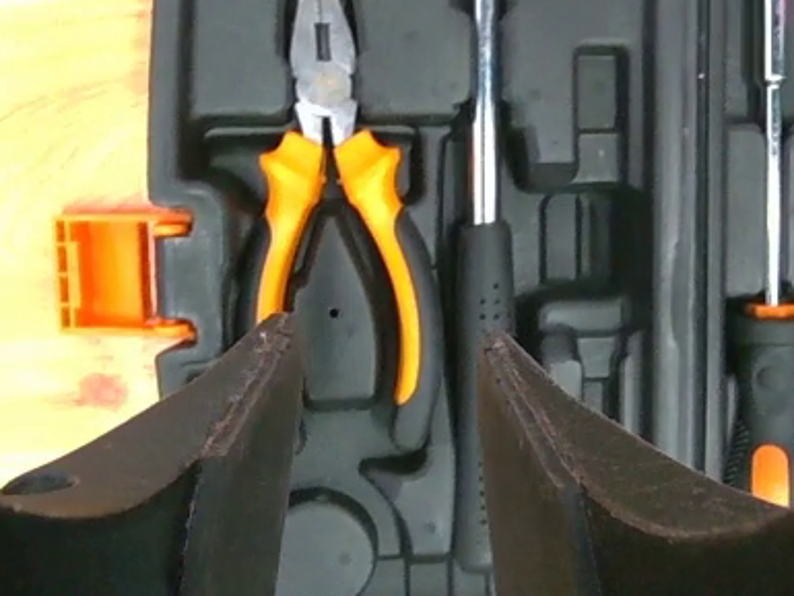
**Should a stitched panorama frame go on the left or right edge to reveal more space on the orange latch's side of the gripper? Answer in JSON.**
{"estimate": "left"}

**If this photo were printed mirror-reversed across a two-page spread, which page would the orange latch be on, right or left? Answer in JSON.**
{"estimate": "right"}

